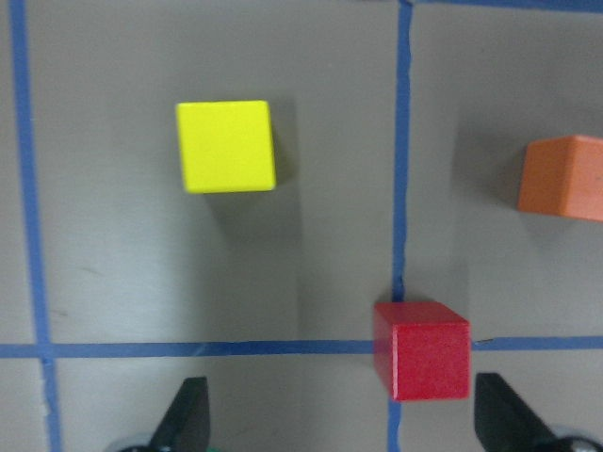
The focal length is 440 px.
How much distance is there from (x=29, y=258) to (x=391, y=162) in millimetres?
245

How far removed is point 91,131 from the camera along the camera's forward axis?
0.910ft

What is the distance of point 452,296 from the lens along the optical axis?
1.005 ft

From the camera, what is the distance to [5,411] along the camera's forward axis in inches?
11.51

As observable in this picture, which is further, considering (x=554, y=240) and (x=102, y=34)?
(x=554, y=240)

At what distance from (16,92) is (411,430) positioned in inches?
13.70

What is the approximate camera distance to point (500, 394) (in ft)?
0.417

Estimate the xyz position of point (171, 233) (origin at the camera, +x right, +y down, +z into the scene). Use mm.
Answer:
(-87, 3, 287)

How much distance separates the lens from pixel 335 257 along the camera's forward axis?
0.297 metres

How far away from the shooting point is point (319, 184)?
29.1 centimetres

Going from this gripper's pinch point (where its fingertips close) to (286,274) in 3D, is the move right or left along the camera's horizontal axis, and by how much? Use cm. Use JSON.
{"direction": "left", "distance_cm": 2.4}

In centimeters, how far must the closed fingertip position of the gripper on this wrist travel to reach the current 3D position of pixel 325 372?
15.1

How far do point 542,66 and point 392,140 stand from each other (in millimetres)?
113

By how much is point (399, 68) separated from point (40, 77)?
22.8cm

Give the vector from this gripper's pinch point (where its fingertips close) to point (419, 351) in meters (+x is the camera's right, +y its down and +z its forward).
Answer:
(0.055, 0.015, 0.096)

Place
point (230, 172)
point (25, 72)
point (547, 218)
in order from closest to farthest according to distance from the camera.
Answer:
point (230, 172), point (25, 72), point (547, 218)

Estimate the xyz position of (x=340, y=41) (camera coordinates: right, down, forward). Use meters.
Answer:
(0.024, -0.120, 0.282)

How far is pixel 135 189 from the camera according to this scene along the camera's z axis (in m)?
0.283

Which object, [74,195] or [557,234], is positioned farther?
[557,234]

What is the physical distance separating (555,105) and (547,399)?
0.211 metres

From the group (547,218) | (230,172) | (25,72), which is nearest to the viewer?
(230,172)

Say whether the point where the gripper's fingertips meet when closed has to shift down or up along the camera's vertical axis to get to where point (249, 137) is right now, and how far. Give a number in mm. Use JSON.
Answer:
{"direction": "up", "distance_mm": 106}

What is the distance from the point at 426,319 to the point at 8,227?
0.887 ft

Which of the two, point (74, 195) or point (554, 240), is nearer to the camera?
point (74, 195)

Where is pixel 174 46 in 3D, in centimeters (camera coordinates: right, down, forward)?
(-8.1, -11.4, 27.6)

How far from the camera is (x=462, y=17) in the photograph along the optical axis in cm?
28.6

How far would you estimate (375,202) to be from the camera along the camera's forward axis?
295 millimetres
